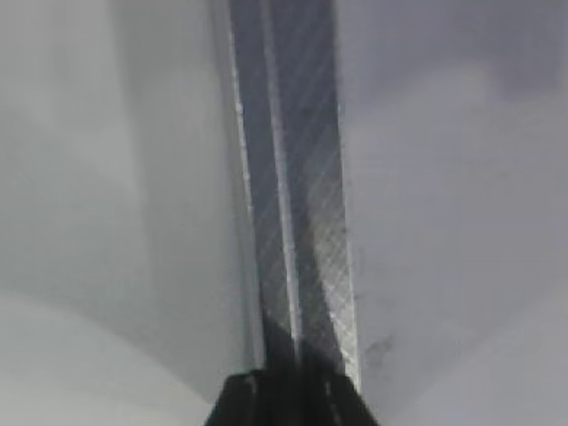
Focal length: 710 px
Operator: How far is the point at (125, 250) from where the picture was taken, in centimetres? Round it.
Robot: Approx. 12 cm.
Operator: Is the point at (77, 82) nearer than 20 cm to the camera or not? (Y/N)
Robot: Y.
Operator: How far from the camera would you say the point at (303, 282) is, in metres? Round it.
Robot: Approx. 0.11 m.
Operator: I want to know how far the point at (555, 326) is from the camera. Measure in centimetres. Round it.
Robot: Approx. 13 cm.
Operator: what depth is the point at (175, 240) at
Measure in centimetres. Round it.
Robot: Approx. 12 cm.
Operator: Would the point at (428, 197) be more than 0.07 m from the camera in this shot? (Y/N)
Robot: Y.
